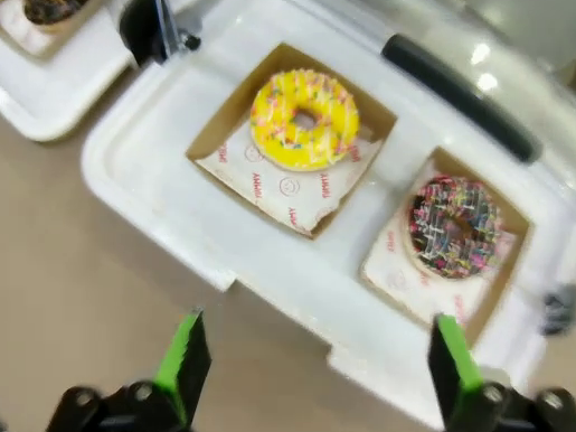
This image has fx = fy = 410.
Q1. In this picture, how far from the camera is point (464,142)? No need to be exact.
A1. 15 in

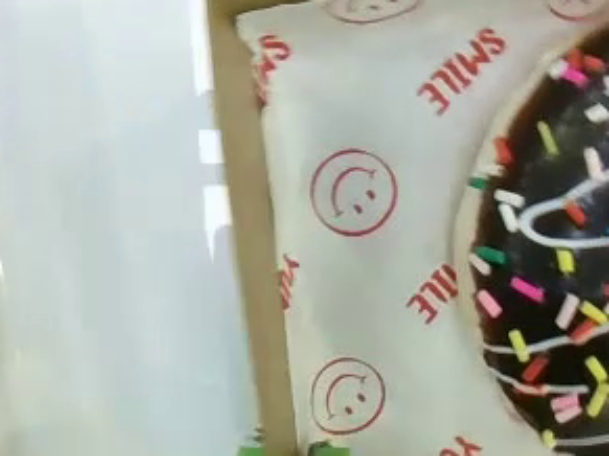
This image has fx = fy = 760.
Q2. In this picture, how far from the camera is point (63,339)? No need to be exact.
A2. 6 in

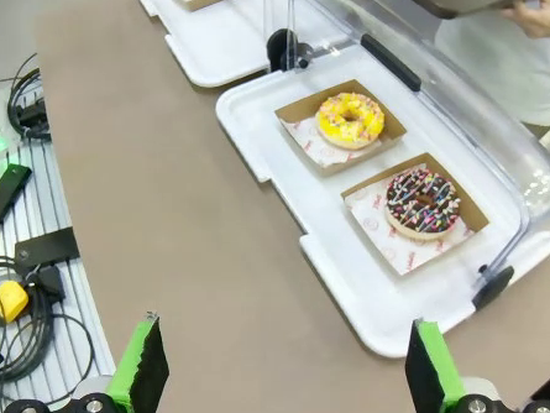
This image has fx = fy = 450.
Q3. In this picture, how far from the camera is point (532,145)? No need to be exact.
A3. 15 in

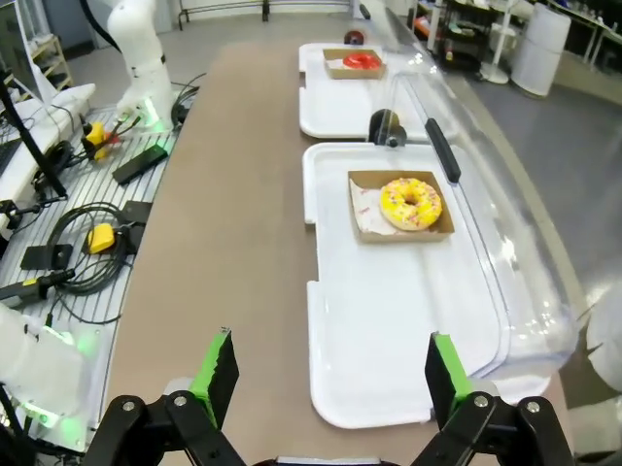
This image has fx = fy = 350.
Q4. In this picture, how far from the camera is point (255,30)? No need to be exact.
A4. 128 in

